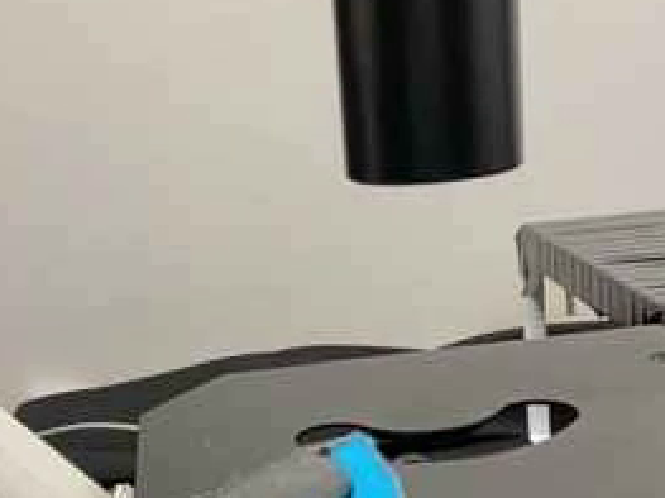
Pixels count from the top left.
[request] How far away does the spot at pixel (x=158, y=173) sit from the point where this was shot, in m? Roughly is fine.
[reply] 1.18 meters.
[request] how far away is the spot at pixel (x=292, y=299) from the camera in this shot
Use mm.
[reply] Roughly 1211 millimeters from the viewpoint.
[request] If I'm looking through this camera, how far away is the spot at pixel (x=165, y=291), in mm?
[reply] I'd estimate 1200 millimeters.
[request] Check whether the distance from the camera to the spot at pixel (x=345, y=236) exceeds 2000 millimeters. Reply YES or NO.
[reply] NO
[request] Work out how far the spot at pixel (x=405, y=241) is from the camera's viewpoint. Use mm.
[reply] Roughly 1205 millimeters.
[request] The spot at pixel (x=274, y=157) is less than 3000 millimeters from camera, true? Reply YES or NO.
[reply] YES
